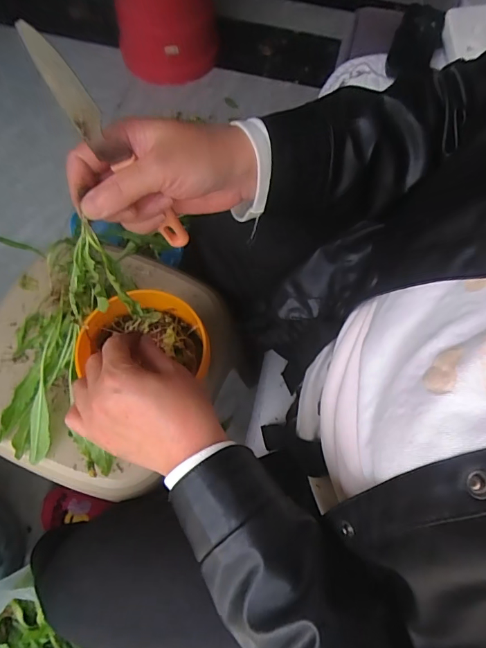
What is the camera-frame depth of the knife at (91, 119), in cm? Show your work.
Edges: (17, 22), (182, 246)
Physical span across the view ≈ 18.5 cm
Apparent span = √((182 - 17)² + (246 - 22)²) = 278 px
Focal length ≈ 420 px
Depth = focal length · physical span / apparent span = 420 · 18.5 / 278 = 27.9 cm
